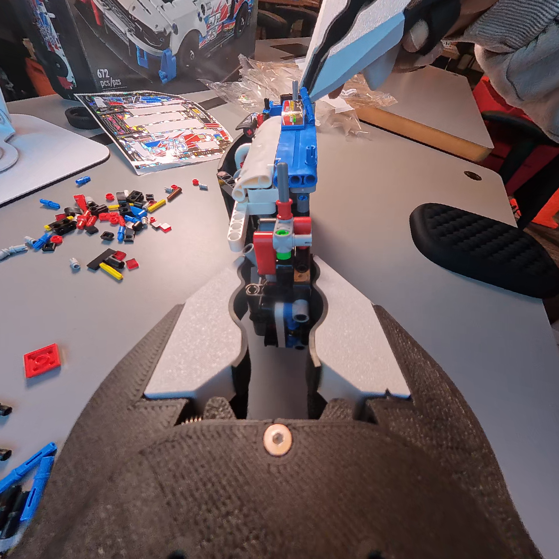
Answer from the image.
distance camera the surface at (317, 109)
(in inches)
19.0 in
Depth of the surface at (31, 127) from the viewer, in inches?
12.1 in
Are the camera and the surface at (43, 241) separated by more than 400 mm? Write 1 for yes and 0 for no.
0
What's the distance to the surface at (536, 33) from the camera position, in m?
0.177 m
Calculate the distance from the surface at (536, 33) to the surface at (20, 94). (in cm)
246.8 cm
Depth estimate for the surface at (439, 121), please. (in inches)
22.0 in
